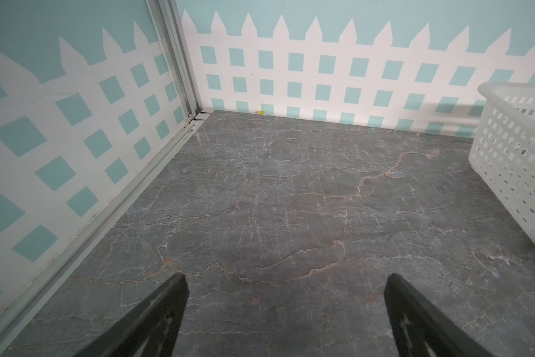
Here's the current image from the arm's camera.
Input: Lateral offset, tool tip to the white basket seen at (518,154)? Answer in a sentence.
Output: Centering the tool tip on the white basket seen at (518,154) calls for a sideways translation of 26.9 cm to the right.
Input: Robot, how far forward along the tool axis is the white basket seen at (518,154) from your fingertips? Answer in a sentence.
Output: Counting only the direction the gripper points, the white basket seen at (518,154) is ahead of the jaw tips by 14.8 cm.
